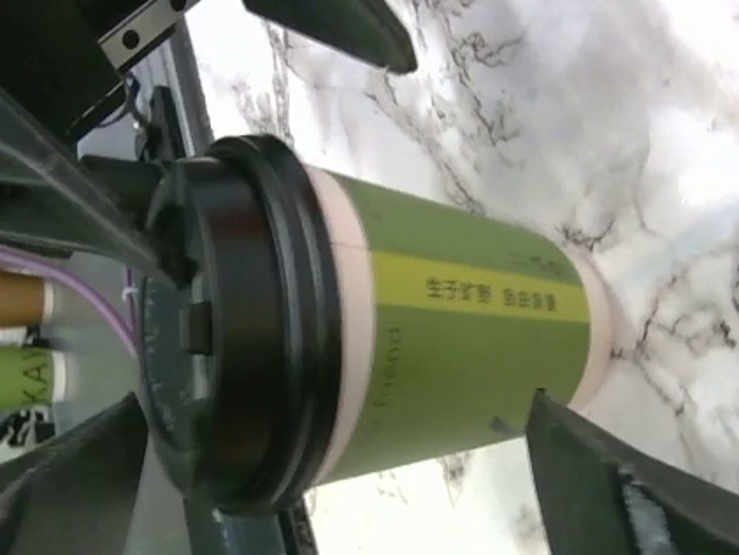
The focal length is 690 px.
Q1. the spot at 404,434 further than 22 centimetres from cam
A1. no

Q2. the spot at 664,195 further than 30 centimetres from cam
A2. no

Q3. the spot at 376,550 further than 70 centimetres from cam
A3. no

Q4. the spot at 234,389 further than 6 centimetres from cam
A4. yes

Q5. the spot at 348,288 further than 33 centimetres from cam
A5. no

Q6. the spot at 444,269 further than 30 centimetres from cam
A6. no

